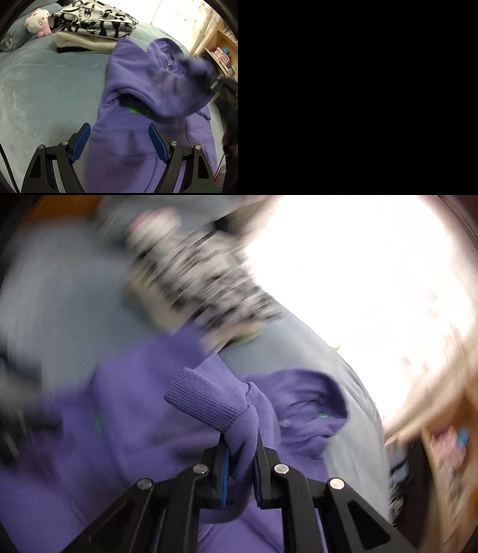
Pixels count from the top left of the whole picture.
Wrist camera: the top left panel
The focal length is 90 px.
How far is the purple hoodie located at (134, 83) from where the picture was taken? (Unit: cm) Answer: 15.8 cm.
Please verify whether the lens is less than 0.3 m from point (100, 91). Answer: Yes.
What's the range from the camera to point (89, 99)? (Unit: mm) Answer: 174 mm.
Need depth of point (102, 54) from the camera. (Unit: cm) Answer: 26.3 cm.
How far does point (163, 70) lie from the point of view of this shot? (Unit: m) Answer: 0.175 m.
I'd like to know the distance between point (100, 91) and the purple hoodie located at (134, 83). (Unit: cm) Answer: 7.3 cm.
